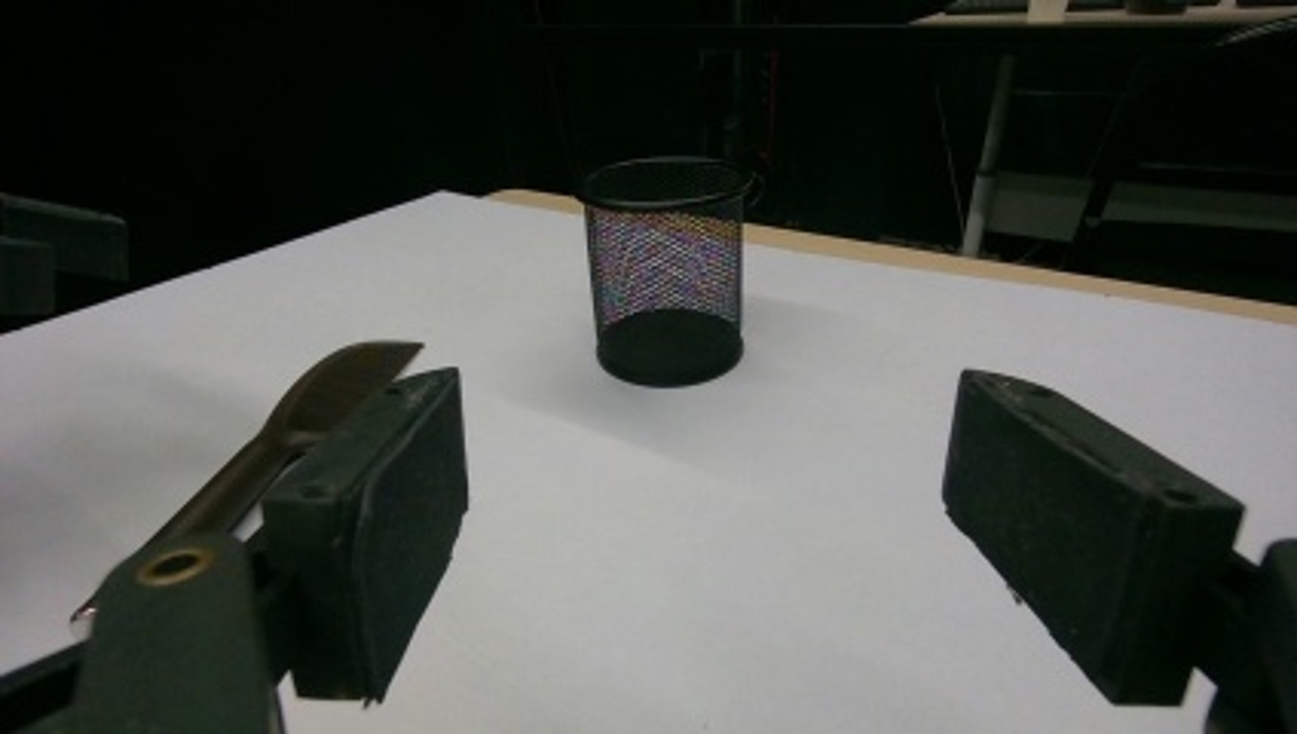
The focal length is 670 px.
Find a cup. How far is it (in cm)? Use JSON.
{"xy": [665, 203], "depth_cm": 29.8}
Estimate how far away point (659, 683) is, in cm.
20.4
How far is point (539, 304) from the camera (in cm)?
44.7
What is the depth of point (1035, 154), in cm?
179.4
